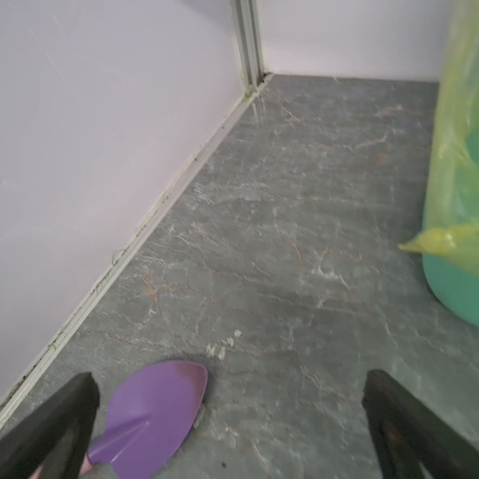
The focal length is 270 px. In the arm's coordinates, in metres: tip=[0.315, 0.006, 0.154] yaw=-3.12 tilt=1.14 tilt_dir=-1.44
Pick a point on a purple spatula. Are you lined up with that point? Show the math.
Purple spatula: at (153, 408)
Going straight down, the gripper lands at: (261, 429)
Gap right in the image ≈ -0.089 m
Gap up in the image ≈ 0.016 m
Image right, in the arm's axes = (cos(yaw), sin(yaw)) = (cos(-3.12), sin(-3.12)) = (-1.000, -0.022)
Image up, in the arm's axes = (-sin(yaw), cos(yaw)) = (0.022, -1.000)
Move = gap right × image right + gap up × image up = -0.089 × (-1.000, -0.022) + 0.016 × (0.022, -1.000) = (0.089, -0.014) m
New position = tip + move = (0.315, 0.006) + (0.089, -0.014) = (0.404, -0.008) m
Length of the move = √(0.089² + (-0.014)²) = 0.090 m
Lined up (within 0.02 m)? 0.090 ≥ 0.02, so no
